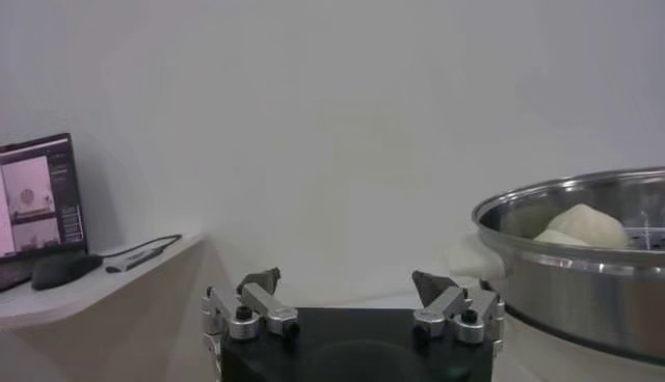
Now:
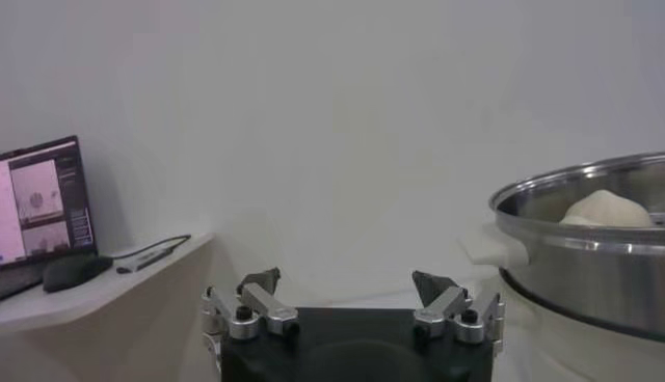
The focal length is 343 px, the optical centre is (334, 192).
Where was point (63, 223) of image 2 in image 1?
[54, 220]
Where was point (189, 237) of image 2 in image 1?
[180, 237]
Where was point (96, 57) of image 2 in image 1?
[90, 54]
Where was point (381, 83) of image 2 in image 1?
[375, 90]
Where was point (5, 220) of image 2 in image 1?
out of view
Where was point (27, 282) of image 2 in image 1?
[15, 279]
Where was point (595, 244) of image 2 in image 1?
[569, 262]
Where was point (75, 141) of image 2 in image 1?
[67, 138]
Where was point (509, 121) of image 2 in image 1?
[499, 132]
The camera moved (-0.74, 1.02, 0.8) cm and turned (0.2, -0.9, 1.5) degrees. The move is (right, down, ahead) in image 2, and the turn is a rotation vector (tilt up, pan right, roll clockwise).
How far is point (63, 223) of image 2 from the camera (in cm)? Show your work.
In image 1: (54, 220)
Lens distortion: small
Without the rotation = (54, 220) rotated by (-0.2, 0.9, -1.5) degrees = (64, 228)
Parallax in y = 228 − 223 = 5 px, too small to triangulate
Estimated depth ≈ 70.4 cm
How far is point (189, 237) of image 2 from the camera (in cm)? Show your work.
In image 1: (180, 237)
Lens distortion: small
Without the rotation = (180, 237) rotated by (-0.2, 0.9, -1.5) degrees = (188, 242)
Parallax in y = 242 − 237 = 5 px, too small to triangulate
Estimated depth ≈ 66.8 cm
